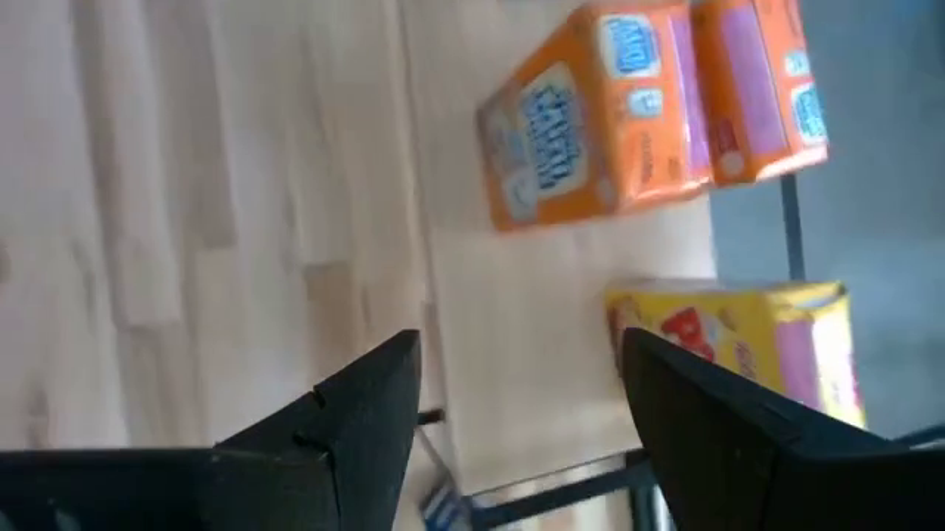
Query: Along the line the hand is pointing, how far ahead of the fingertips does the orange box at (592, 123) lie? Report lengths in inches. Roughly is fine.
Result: 3
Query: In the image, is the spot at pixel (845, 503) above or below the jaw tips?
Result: below
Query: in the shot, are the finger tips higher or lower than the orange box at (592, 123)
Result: lower
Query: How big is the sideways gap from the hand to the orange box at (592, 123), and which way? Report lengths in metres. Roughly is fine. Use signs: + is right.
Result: 0.03
